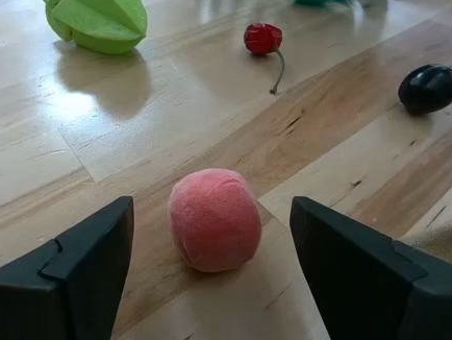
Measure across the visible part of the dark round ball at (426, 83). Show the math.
Physical size ≈ 2.4 cm
Edges: (418, 67), (440, 110)
Apparent size = √((440 - 418)² + (110 - 67)²) = 48 px
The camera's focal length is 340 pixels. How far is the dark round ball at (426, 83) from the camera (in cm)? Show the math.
Distance from the camera = focal length · physical size / apparent size = 340 · 2.4 / 48 = 17.0 cm
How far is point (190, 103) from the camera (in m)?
0.176
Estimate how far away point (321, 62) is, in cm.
20.7
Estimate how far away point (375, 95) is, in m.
0.185
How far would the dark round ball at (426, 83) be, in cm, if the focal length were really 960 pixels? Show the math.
Distance from the camera = focal length · physical size / apparent size = 960 · 2.4 / 48 = 48.0 cm
